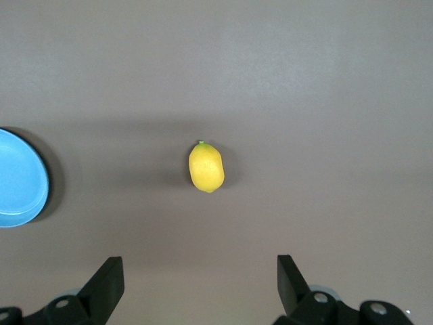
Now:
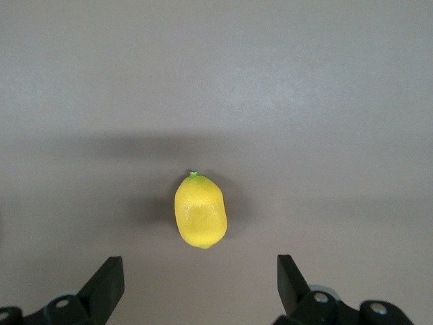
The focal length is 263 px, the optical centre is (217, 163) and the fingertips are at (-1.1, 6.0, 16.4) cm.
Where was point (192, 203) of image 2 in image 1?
[201, 161]
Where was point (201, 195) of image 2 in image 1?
[207, 156]
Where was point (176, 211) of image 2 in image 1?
[190, 167]
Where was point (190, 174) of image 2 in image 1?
[199, 142]
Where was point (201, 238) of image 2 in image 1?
[206, 184]
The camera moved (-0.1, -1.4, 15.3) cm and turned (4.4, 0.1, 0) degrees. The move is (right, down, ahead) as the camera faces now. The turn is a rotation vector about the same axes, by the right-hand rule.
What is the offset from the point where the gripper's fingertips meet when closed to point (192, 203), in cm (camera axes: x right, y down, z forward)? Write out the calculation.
Same point in image 1: (201, 161)
Lens distortion: small
Without the rotation = (201, 161) rotated by (-4.4, -0.1, 0) degrees = (201, 181)
Disparity in y = 181 - 203 = -22 px
Pixels from centre = 181 - 163 = 18 px
Depth = (focal length * move down - pixels from centre * move ahead) / disparity = (263 * (-1.4) - 18 * 15.3) / (-22) = (-368.2 - 275.4) / (-22) = -643.6 / (-22) = 29.3 cm
Right of the camera = (x - centre x) * depth / focal length = (192 - 217) * 29.3 / 263 = -2.8 cm
Down from the camera = (y - centre y) * depth / focal length = (203 - 163) * 29.3 / 263 = 4.5 cm
From the fingertips = (right, down, depth) - fingertips = (-2.8, 4.5, 29.3) - (-1.1, 6.0, 16.4) = (-1.7, -1.5, 12.9) cm
Would the fingertips close on that exact spot? no
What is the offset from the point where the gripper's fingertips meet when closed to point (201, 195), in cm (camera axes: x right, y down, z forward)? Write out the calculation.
Same point in image 1: (207, 156)
Lens distortion: small
Without the rotation = (207, 156) rotated by (-4.4, -0.1, 0) degrees = (207, 176)
Disparity in y = 176 - 195 = -19 px
Pixels from centre = 176 - 163 = 13 px
Depth = (focal length * move down - pixels from centre * move ahead) / disparity = (263 * (-1.4) - 13 * 15.3) / (-19) = (-368.2 - 198.9) / (-19) = -567.1 / (-19) = 29.8 cm
Right of the camera = (x - centre x) * depth / focal length = (201 - 217) * 29.8 / 263 = -1.8 cm
Down from the camera = (y - centre y) * depth / focal length = (195 - 163) * 29.8 / 263 = 3.6 cm
From the fingertips = (right, down, depth) - fingertips = (-1.8, 3.6, 29.8) - (-1.1, 6.0, 16.4) = (-0.7, -2.4, 13.4) cm
Would the fingertips close on that exact spot? no
